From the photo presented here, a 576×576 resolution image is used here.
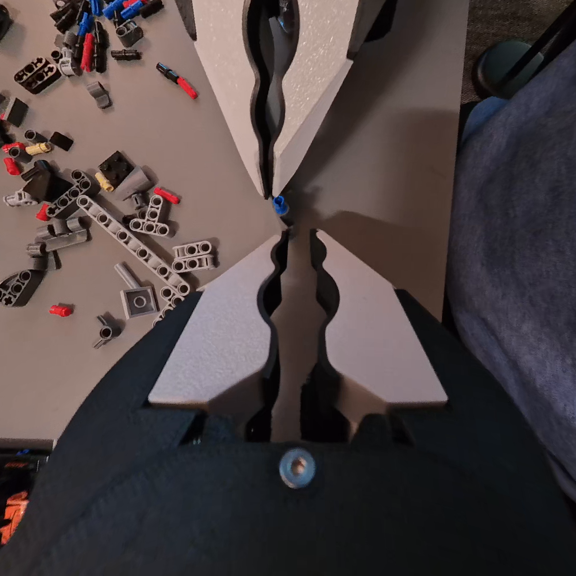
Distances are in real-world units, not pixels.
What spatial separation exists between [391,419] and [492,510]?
0.020 metres

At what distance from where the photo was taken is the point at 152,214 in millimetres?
175

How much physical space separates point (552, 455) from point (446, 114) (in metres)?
0.225

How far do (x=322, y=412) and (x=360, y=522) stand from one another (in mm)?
129

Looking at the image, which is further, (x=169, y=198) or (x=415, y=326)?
(x=169, y=198)

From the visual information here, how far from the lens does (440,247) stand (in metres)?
0.169

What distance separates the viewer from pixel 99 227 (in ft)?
0.593

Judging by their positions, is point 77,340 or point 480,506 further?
point 77,340

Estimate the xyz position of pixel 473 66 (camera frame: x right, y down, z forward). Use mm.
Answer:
(635, -758, 914)

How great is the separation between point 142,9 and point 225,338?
23.1cm

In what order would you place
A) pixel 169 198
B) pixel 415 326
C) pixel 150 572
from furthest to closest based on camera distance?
pixel 169 198
pixel 415 326
pixel 150 572

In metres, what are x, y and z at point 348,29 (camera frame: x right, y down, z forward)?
(0.021, -0.089, 0.092)

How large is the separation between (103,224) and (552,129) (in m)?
0.273

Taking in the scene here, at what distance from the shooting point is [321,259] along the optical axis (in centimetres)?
11.8

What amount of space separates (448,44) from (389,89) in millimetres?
50

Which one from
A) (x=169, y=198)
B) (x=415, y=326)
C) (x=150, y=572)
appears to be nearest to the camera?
(x=150, y=572)

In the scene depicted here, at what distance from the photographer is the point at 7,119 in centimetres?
17.8

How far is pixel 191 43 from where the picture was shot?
182 millimetres

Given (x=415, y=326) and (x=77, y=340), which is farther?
(x=77, y=340)

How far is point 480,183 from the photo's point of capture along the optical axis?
20.6 cm

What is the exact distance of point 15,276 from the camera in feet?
0.578

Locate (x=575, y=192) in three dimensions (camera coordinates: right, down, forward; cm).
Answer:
(14.9, -5.0, 14.2)

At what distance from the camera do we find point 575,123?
15.0cm
